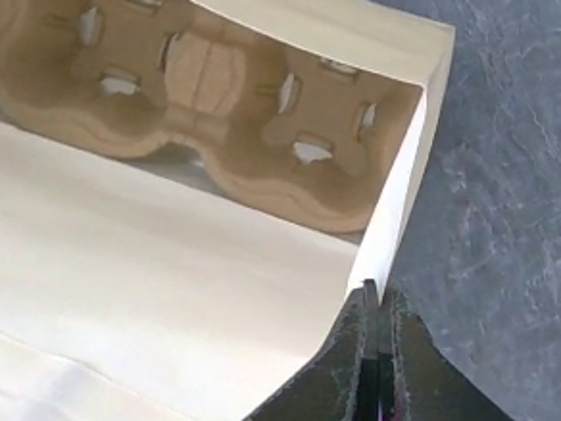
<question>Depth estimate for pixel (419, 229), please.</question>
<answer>45.0 centimetres.</answer>
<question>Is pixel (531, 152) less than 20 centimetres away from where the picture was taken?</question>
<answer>No</answer>
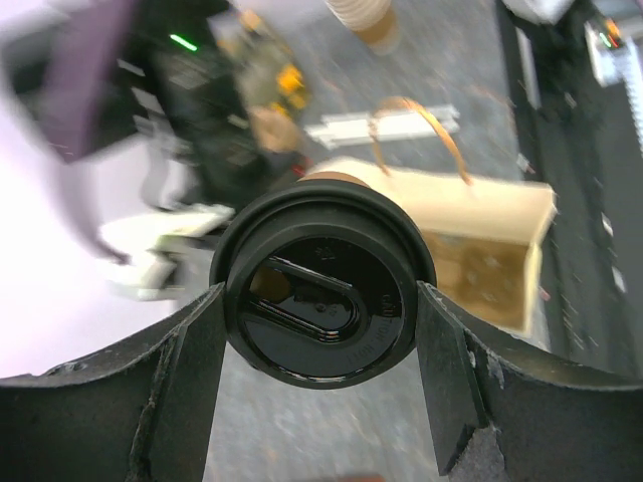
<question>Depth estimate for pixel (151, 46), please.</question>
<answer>21.5 centimetres.</answer>
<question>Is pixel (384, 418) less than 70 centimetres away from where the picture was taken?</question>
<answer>Yes</answer>
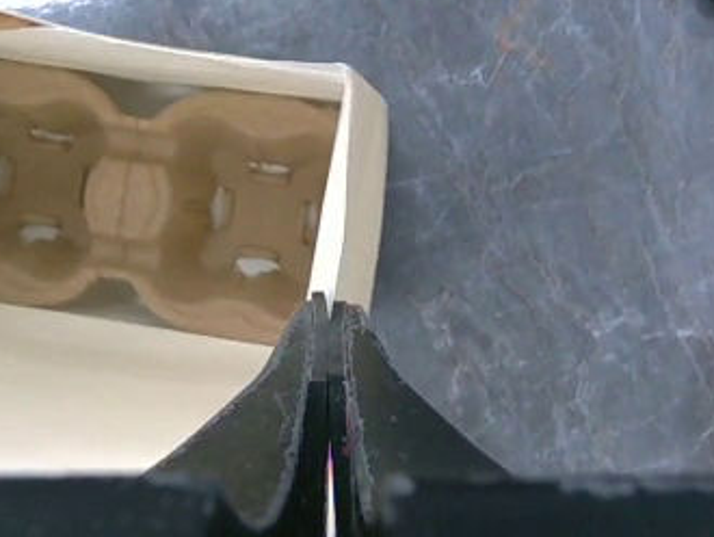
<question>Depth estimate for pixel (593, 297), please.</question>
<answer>43.5 centimetres.</answer>
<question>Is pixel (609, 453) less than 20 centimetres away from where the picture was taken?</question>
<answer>No</answer>
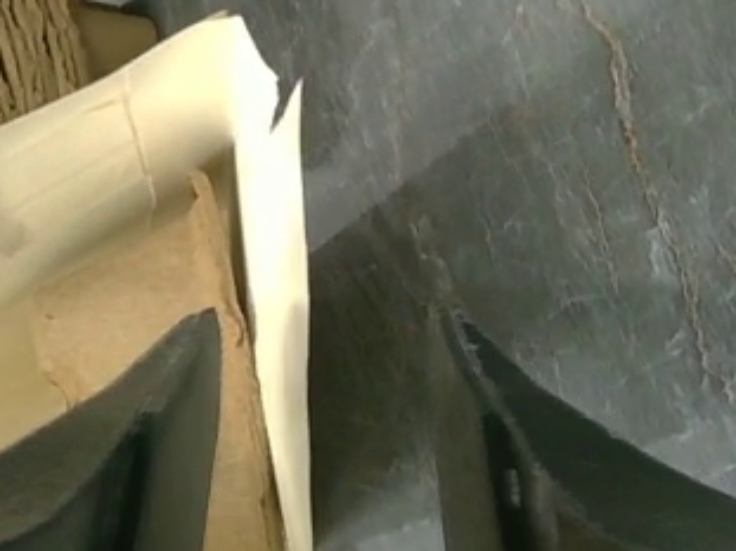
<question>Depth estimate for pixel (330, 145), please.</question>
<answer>28.7 centimetres.</answer>
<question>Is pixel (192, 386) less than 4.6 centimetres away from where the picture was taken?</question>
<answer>No</answer>
